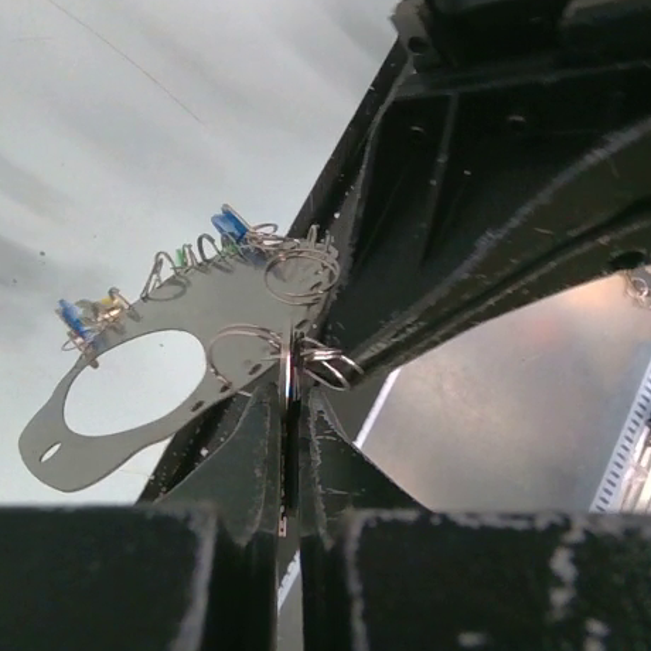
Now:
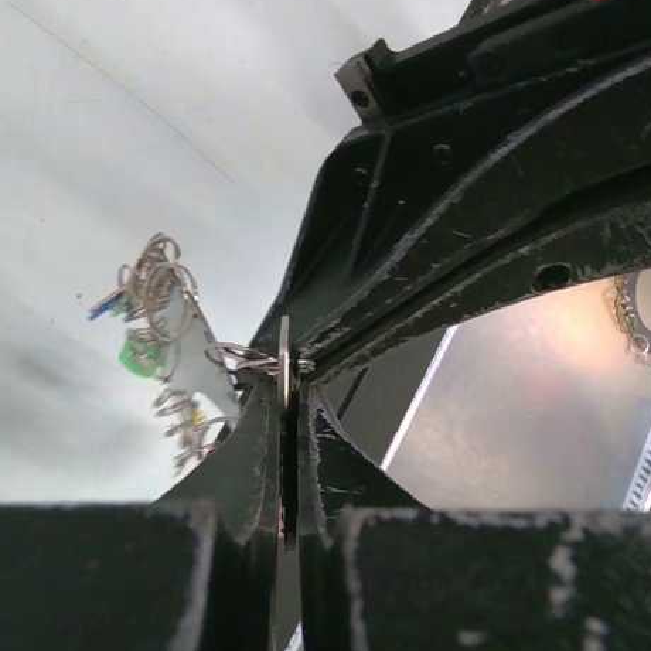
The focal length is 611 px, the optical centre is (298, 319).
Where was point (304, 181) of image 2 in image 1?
[285, 116]
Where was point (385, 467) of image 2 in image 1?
[372, 421]
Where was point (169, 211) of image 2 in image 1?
[136, 159]
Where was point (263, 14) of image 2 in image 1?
out of view
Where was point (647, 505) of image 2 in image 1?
[638, 449]
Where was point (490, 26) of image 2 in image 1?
moved
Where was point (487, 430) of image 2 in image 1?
[478, 380]
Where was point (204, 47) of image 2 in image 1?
out of view
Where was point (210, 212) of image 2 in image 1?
[181, 159]
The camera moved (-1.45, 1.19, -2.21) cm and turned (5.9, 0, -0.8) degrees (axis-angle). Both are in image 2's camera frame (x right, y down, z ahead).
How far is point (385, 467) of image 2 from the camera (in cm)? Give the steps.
In image 1: (372, 421)
Lens distortion: small
Without the rotation = (372, 421) rotated by (-5.9, 0, 0.8) degrees = (372, 488)
Parallax in y = 488 - 467 = 21 px
Pixels from centre = 488 - 319 = 169 px
Depth = (focal length × move down - pixels from centre × move ahead) / parallax = (611 × 1.19 - 169 × (-2.21)) / 21 = (727.09 - (-373.49)) / 21 = 1100.58 / 21 = 52.4 cm
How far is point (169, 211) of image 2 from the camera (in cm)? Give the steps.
In image 1: (136, 159)
Lens distortion: small
Without the rotation = (136, 159) rotated by (-5.9, 0, 0.8) degrees = (141, 223)
Parallax in x = 141 - 169 = -28 px
Pixels from centre = 141 - 298 = -157 px
Depth = (focal length × move right - pixels from centre × move ahead) / parallax = (611 × (-1.45) - (-157) × (-2.21)) / (-28) = (-885.95 - 346.97) / (-28) = -1232.92 / (-28) = 44.0 cm
